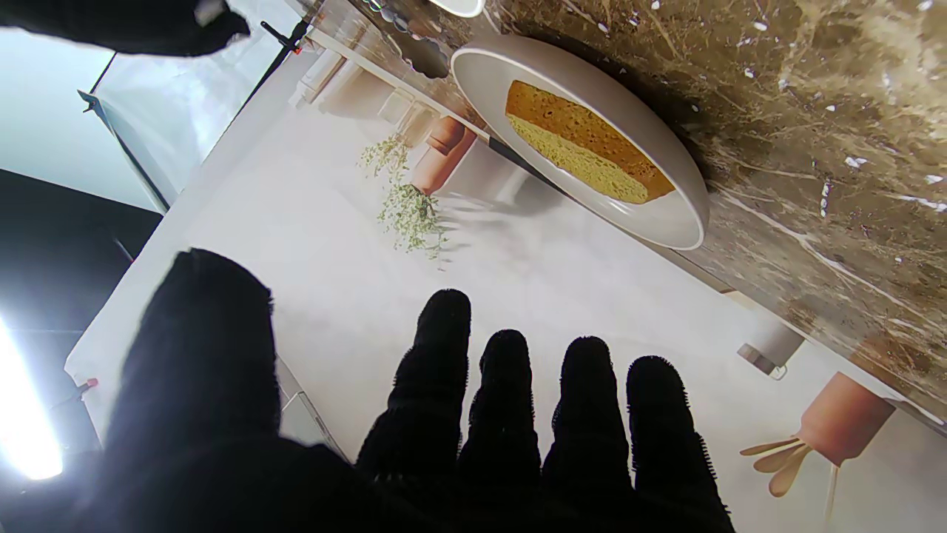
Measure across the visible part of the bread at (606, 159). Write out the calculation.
True size ≈ 15.1 cm
Edge pixels: (508, 94), (660, 195)
Apparent size = √((660 − 508)² + (195 − 94)²) = 182 px
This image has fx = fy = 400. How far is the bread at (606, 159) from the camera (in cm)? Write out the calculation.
Depth = focal length × true size / apparent size = 400 × 15.1 / 182 = 33.2 cm
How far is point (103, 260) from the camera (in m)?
2.930
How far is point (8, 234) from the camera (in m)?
2.559
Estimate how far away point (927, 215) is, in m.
0.187
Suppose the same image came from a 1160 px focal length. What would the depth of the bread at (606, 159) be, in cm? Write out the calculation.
Depth = focal length × true size / apparent size = 1160 × 15.1 / 182 = 96.2 cm
